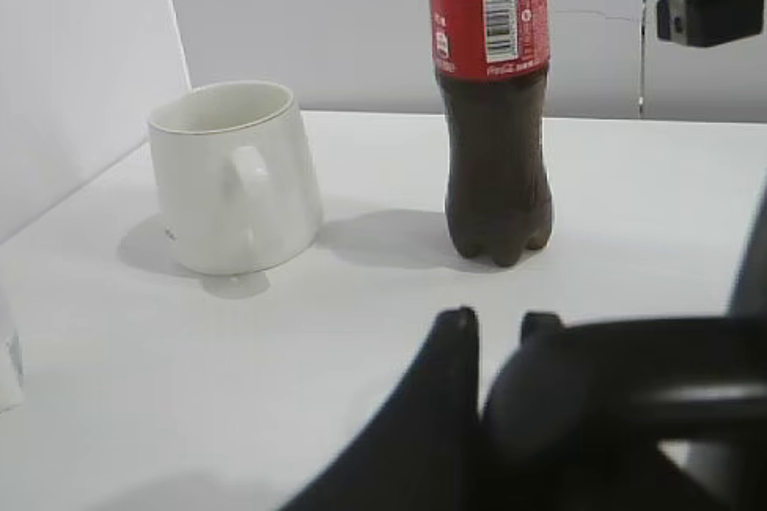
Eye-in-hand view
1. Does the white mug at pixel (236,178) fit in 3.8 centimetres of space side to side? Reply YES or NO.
NO
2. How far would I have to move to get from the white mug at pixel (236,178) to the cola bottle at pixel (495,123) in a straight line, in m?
0.140 metres
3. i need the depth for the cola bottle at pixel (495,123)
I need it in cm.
40.2 centimetres
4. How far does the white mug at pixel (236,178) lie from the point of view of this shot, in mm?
410 millimetres
